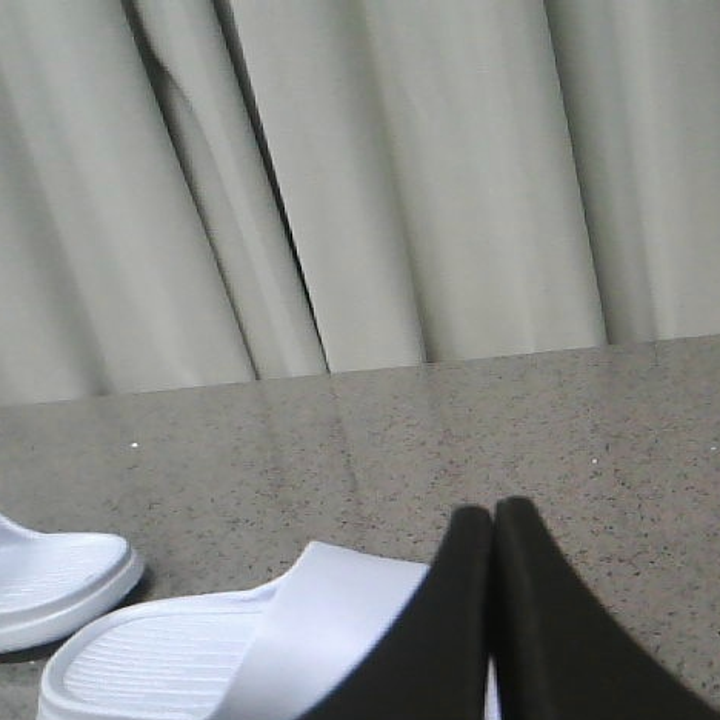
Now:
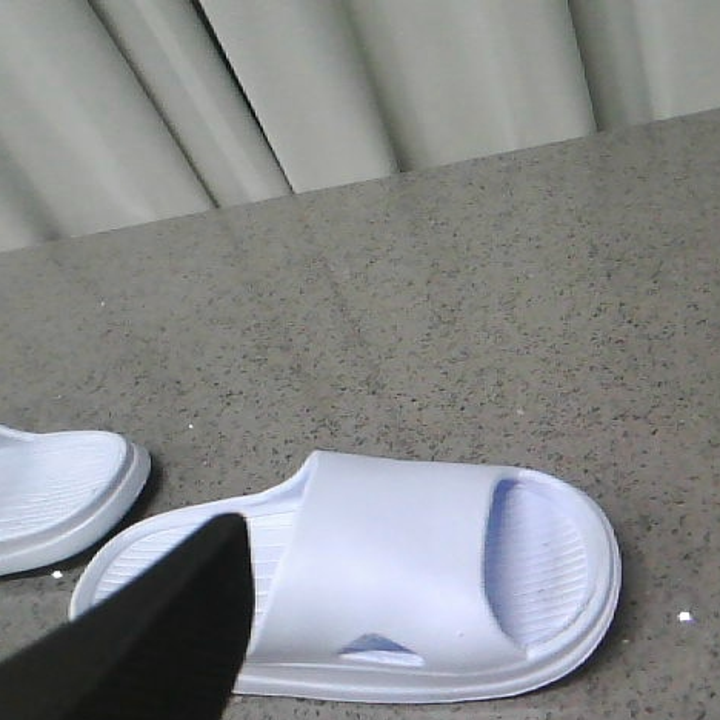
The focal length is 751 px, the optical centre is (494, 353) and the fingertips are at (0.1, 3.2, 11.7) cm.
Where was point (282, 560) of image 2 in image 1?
[253, 639]
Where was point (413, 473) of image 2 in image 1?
[400, 569]
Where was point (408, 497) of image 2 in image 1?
[392, 585]
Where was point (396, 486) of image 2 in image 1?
[382, 580]
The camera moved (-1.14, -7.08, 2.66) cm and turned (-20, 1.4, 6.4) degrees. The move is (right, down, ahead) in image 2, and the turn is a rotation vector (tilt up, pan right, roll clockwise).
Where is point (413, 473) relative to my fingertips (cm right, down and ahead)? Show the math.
Same point in image 1: (400, 569)
Lens distortion: small
With the camera's turn undone = (400, 569) rotated by (20, -1.4, -6.4) degrees = (395, 312)
Shift in y = 312 - 473 = -161 px
Pixels from centre = 312 - 353 = -41 px
Depth = (focal length * move down - pixels from centre * move ahead) / shift = (751 * (-7.08) - (-41) * 2.66) / (-161) = (-5317.08 - (-109.06)) / (-161) = -5208.02 / (-161) = 32.3 cm
Right of the camera = (x - centre x) * depth / focal length = (413 - 494) * 32.3 / 751 = -3.5 cm
Down from the camera = (y - centre y) * depth / focal length = (473 - 353) * 32.3 / 751 = 5.2 cm
From the fingertips = (right, down, depth) - fingertips = (-3.5, 5.2, 32.3) - (0.1, 3.2, 11.7) = (-3.6, 2.0, 20.6) cm
Between the fingers? no
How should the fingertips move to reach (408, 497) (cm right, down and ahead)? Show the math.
Same point in image 1: (392, 585)
Lens distortion: small
With the camera's turn undone = (392, 585) rotated by (20, -1.4, -6.4) degrees = (389, 327)
Shift in y = 327 - 497 = -170 px
Pixels from centre = 327 - 353 = -26 px
Depth = (focal length * move down - pixels from centre * move ahead) / shift = (751 * (-7.08) - (-26) * 2.66) / (-170) = (-5317.08 - (-69.16)) / (-170) = -5247.92 / (-170) = 30.9 cm
Right of the camera = (x - centre x) * depth / focal length = (408 - 494) * 30.9 / 751 = -3.5 cm
Down from the camera = (y - centre y) * depth / focal length = (497 - 353) * 30.9 / 751 = 5.9 cm
From the fingertips = (right, down, depth) - fingertips = (-3.5, 5.9, 30.9) - (0.1, 3.2, 11.7) = (-3.6, 2.7, 19.2) cm
Between the fingers? no
